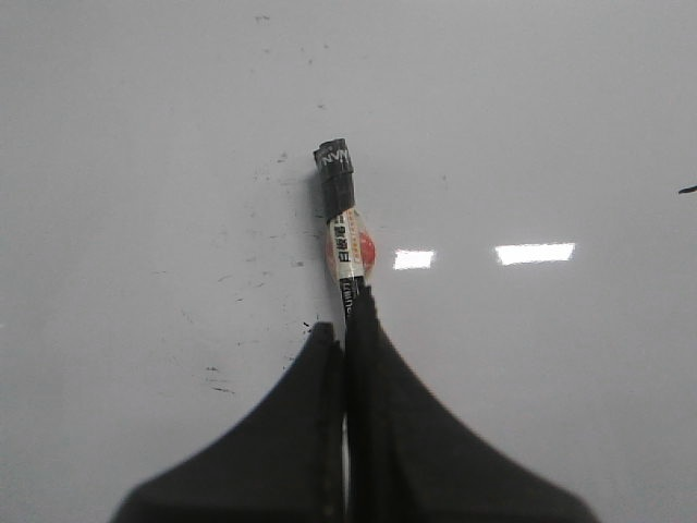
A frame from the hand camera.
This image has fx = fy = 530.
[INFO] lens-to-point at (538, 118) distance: 33.6 cm
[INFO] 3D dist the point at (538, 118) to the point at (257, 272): 20.0 cm
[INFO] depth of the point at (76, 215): 33.6 cm
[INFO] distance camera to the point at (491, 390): 31.9 cm
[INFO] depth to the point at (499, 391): 31.9 cm
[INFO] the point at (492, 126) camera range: 33.6 cm
